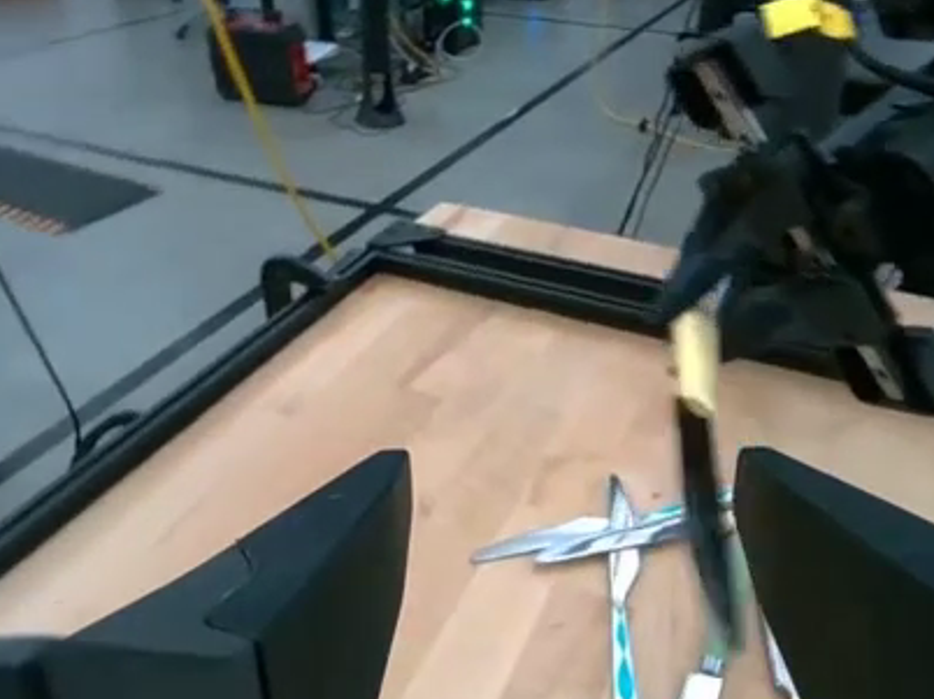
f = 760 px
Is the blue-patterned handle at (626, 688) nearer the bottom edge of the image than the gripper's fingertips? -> Yes.
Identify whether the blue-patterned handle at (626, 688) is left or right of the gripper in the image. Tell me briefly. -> Confirmed: right.
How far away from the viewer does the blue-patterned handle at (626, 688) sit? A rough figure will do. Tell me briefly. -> Estimated at 385 mm.
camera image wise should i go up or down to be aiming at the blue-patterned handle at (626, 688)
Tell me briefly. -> Needs to go down.
